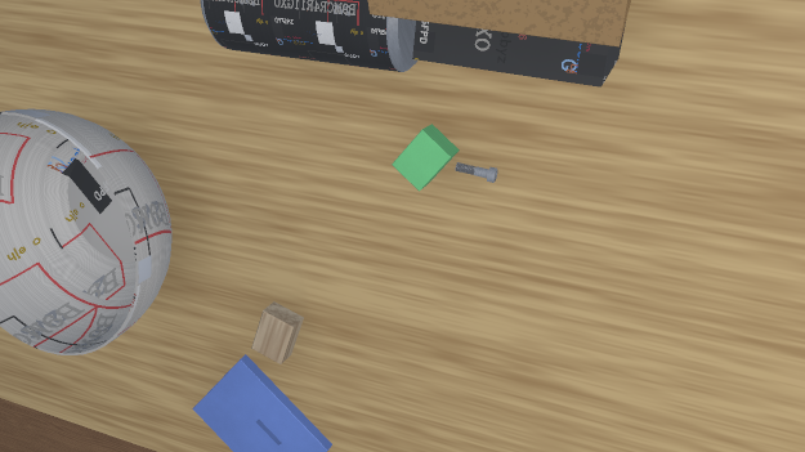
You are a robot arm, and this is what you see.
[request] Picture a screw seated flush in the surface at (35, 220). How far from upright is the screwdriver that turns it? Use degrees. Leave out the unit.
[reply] 47
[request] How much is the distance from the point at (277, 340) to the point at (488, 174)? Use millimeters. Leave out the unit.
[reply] 205
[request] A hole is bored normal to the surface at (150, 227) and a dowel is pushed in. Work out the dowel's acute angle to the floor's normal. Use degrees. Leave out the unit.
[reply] 83
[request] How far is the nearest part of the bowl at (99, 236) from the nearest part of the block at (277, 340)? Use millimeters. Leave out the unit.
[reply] 73
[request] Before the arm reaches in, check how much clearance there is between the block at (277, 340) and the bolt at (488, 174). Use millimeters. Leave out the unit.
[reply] 170
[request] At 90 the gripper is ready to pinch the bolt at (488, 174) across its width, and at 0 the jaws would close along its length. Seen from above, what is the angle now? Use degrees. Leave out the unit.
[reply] 8
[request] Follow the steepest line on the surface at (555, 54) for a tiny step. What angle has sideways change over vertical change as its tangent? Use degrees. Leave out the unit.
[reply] 90
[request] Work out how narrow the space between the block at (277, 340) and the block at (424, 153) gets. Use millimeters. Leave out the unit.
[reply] 149
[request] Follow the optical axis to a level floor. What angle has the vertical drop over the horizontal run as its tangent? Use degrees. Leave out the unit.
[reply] 62
